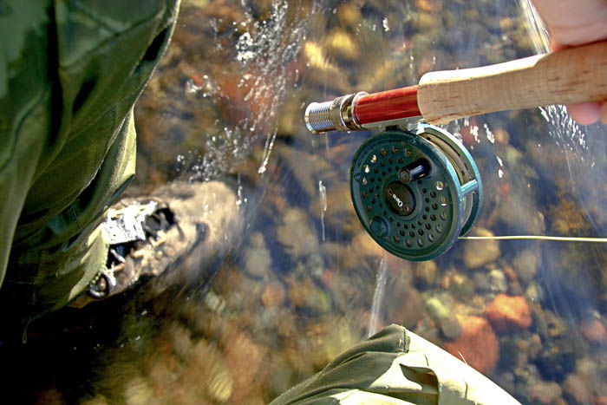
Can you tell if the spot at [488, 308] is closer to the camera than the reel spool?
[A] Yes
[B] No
B

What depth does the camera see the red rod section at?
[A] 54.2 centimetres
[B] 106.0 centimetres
A

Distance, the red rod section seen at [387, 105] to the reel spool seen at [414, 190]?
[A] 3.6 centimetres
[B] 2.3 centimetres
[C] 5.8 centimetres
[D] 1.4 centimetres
C

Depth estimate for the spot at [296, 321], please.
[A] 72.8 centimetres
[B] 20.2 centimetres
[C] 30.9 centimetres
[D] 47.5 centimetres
A

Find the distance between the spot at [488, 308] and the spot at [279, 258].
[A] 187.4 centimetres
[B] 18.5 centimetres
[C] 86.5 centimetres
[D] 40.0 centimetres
B

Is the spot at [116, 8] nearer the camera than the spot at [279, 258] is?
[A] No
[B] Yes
B

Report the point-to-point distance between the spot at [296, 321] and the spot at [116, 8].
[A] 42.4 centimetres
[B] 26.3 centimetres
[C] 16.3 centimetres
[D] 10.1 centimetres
A

